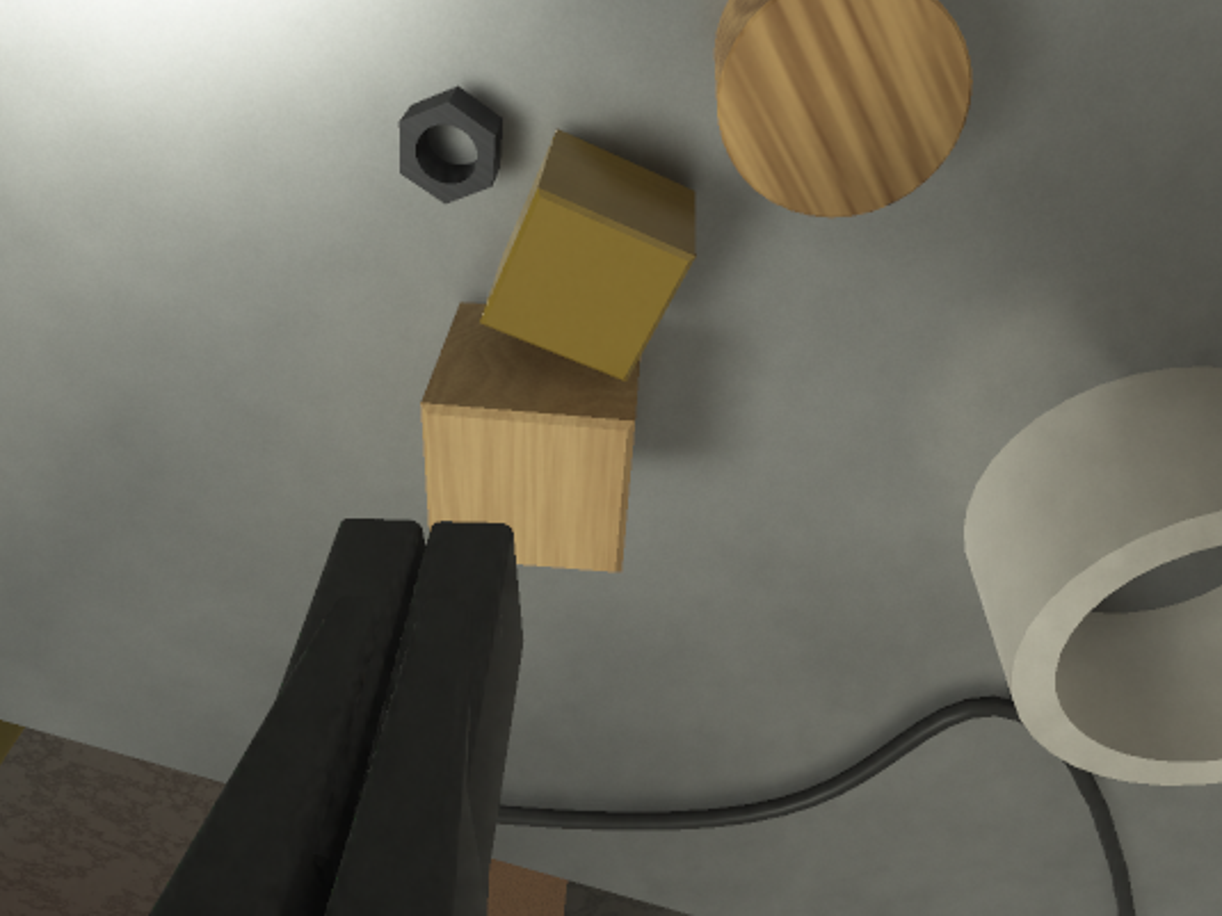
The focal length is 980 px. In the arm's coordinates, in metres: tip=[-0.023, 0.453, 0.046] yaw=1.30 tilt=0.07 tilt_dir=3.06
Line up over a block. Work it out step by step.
Block: at (595, 256)
Spot straight below the gripper: (545, 213)
Offset right in the image ≈ 0.009 m
Offset up in the image ≈ -0.009 m
Image right, in the arm's axes = (cos(yaw), sin(yaw)) = (cos(1.30), sin(1.30)) = (0.267, 0.964)
Image up, in the arm's axes = (-sin(yaw), cos(yaw)) = (-0.964, 0.267)
Move = offset right × image right + offset up × image up = 0.009 × (0.267, 0.964) + (-0.009) × (-0.964, 0.267) = (0.011, 0.006) m
Goal = tip + move = (-0.023, 0.453) + (0.011, 0.006) = (-0.012, 0.459) m
Distance to move = √(0.011² + 0.006²) = 0.013 m
Lined up to begin with (within 0.02 m)? 0.013 < 0.02, so yes
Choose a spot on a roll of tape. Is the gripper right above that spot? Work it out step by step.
Roll of tape: at (1209, 654)
Spot straight below the gripper: (545, 213)
Offset right in the image ≈ 0.174 m
Offset up in the image ≈ -0.128 m
Image right, in the arm's axes = (cos(yaw), sin(yaw)) = (cos(1.30), sin(1.30)) = (0.267, 0.964)
Image up, in the arm's axes = (-sin(yaw), cos(yaw)) = (-0.964, 0.267)
Move = offset right × image right + offset up × image up = 0.174 × (0.267, 0.964) + (-0.128) × (-0.964, 0.267) = (0.170, 0.134) m
Goal = tip + move = (-0.023, 0.453) + (0.170, 0.134) = (0.147, 0.587) m
Distance to move = √(0.170² + 0.134²) = 0.216 m
Lined up (within 0.02 m)? 0.216 ≥ 0.02, so no
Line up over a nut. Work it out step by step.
Nut: at (430, 163)
Spot straight below the gripper: (545, 213)
Offset right in the image ≈ -0.028 m
Offset up in the image ≈ -0.003 m
Image right, in the arm's axes = (cos(yaw), sin(yaw)) = (cos(1.30), sin(1.30)) = (0.267, 0.964)
Image up, in the arm's axes = (-sin(yaw), cos(yaw)) = (-0.964, 0.267)
Move = offset right × image right + offset up × image up = -0.028 × (0.267, 0.964) + (-0.003) × (-0.964, 0.267) = (-0.005, -0.028) m
Goal = tip + move = (-0.023, 0.453) + (-0.005, -0.028) = (-0.028, 0.425) m
Distance to move = √((-0.005)² + (-0.028)²) = 0.028 m
Lined up to begin with (within 0.02 m)? 0.028 ≥ 0.02, so no
